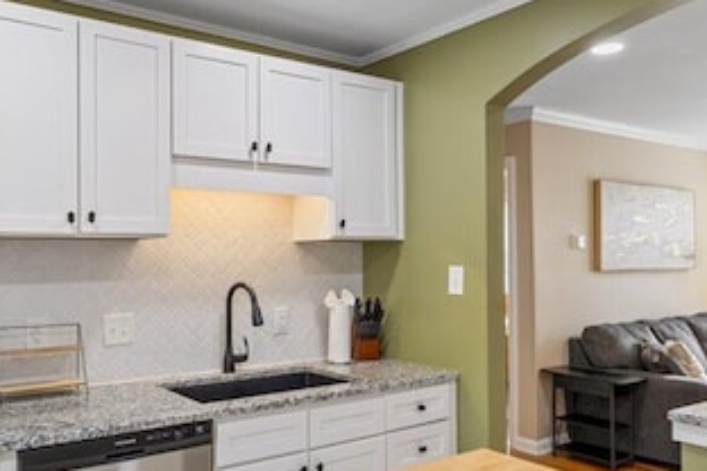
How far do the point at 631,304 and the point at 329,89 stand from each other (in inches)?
160

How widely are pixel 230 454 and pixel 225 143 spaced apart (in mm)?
1264

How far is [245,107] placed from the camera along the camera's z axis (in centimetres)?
276

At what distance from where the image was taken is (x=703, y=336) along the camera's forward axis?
593 cm

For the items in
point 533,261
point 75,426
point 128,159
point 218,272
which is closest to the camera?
point 75,426

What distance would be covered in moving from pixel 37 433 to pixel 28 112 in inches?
43.8

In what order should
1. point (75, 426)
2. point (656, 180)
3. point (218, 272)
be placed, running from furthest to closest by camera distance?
1. point (656, 180)
2. point (218, 272)
3. point (75, 426)

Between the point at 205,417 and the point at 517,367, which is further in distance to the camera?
the point at 517,367

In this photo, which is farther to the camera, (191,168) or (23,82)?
(191,168)

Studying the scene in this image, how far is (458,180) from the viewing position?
3.12 metres

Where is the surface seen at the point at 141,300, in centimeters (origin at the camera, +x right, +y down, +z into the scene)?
(-94, 28, 271)

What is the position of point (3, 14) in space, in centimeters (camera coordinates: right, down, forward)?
(-122, -76, 214)

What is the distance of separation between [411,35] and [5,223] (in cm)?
211

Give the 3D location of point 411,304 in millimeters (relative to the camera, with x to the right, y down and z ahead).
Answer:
(277, 360, 3323)

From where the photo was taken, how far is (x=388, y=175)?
3326mm

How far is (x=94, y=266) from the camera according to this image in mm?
2587

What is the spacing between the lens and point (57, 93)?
7.36ft

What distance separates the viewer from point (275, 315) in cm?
317

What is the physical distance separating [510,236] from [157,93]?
136 inches

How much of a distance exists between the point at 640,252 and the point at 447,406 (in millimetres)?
3685

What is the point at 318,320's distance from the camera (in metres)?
3.36

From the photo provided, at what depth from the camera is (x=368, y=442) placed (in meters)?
2.70

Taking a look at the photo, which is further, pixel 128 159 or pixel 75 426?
pixel 128 159
